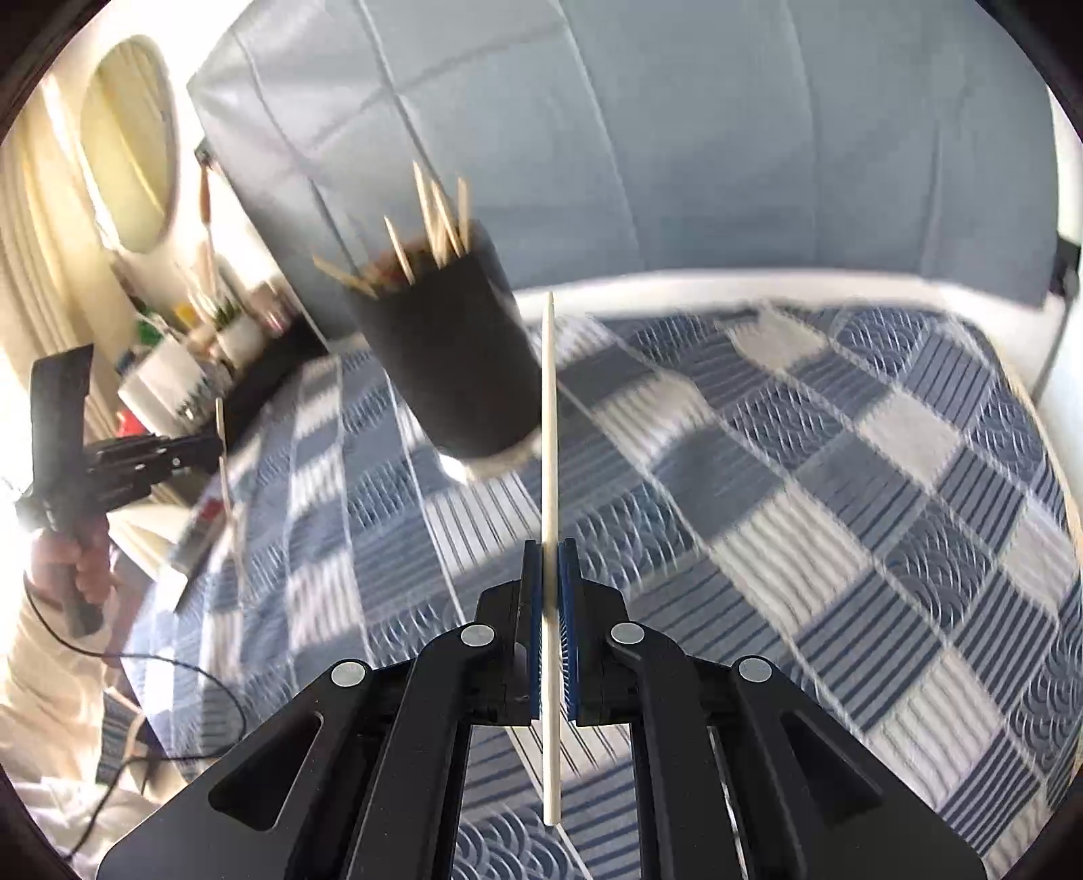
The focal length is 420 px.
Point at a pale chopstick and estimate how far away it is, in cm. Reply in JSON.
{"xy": [400, 264], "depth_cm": 28.1}
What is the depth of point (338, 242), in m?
0.510
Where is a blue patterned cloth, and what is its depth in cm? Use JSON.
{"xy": [832, 493], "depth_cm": 21.5}
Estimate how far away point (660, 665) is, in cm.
6.2
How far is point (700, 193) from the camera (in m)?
0.341
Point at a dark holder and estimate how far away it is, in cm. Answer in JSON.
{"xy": [449, 340], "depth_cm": 24.3}
